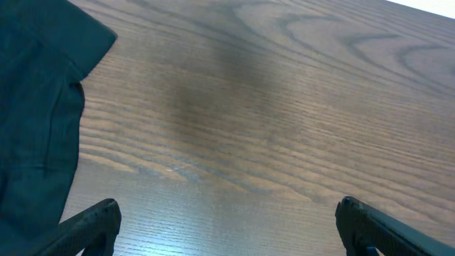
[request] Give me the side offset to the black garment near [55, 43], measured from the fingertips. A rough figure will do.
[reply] 222 millimetres left.
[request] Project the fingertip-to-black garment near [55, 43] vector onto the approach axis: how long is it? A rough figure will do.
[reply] 239 millimetres.
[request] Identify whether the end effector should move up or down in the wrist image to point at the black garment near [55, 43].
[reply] Up.
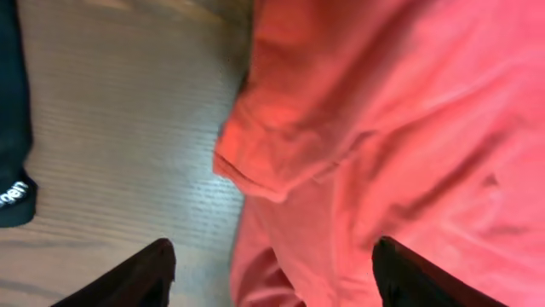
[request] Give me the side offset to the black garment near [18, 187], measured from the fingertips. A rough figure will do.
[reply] 188 millimetres left.
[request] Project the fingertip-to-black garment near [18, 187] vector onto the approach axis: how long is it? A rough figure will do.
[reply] 99 millimetres.
